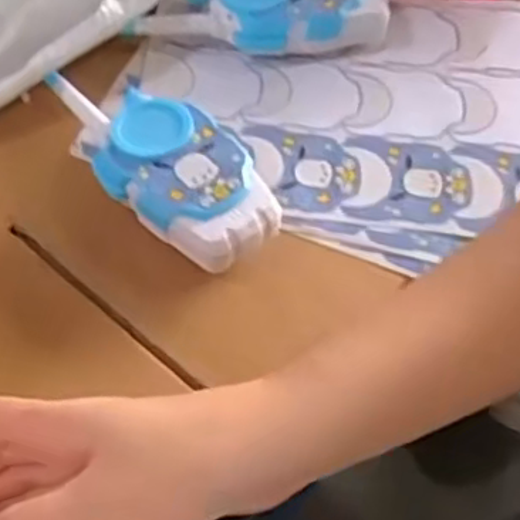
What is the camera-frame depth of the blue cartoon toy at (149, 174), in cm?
44.1
